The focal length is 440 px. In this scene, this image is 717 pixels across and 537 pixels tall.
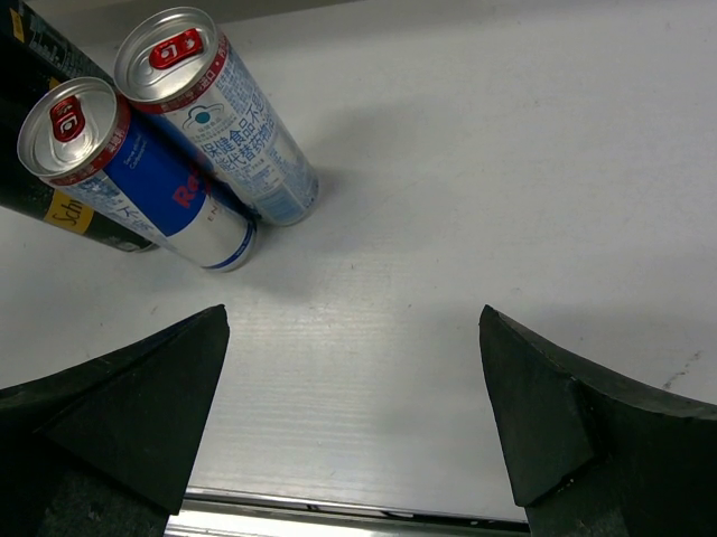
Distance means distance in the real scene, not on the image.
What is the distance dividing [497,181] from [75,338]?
315mm

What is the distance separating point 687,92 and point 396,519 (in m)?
0.302

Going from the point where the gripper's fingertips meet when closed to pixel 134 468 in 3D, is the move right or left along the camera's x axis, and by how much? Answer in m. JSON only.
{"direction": "left", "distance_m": 0.044}

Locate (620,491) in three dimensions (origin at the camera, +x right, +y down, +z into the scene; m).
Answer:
(0.039, 0.035, 0.067)

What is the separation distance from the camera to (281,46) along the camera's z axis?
0.359 metres

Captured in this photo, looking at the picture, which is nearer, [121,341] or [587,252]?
[587,252]

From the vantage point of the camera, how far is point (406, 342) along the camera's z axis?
0.849 feet

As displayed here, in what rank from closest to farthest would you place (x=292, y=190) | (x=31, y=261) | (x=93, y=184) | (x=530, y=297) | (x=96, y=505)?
(x=96, y=505) < (x=93, y=184) < (x=530, y=297) < (x=292, y=190) < (x=31, y=261)

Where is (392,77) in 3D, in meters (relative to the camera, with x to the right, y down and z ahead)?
(0.018, -0.139, 0.322)

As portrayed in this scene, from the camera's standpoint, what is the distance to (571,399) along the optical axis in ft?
0.270

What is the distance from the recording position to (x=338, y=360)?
0.265 metres

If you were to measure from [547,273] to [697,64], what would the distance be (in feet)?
0.541

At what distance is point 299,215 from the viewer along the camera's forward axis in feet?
0.961

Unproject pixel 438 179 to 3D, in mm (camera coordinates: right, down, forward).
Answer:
(46, -57, 287)

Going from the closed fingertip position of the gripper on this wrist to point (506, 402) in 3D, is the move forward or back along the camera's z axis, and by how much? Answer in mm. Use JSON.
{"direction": "back", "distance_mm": 29}

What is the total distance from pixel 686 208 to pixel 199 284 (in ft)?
1.000

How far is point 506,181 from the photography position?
0.275 m

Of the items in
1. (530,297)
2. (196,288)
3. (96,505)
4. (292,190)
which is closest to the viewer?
(96,505)

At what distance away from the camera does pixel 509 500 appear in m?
0.221

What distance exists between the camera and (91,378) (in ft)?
0.279

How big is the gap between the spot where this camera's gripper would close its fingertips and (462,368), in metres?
0.120

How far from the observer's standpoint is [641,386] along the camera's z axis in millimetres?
85

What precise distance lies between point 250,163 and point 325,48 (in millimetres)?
167

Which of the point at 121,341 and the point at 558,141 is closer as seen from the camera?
the point at 558,141

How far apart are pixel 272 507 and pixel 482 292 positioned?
0.172m

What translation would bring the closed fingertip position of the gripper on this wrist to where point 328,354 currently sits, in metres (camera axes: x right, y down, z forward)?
(-0.018, 0.035, 0.118)

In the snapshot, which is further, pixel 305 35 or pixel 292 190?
pixel 305 35
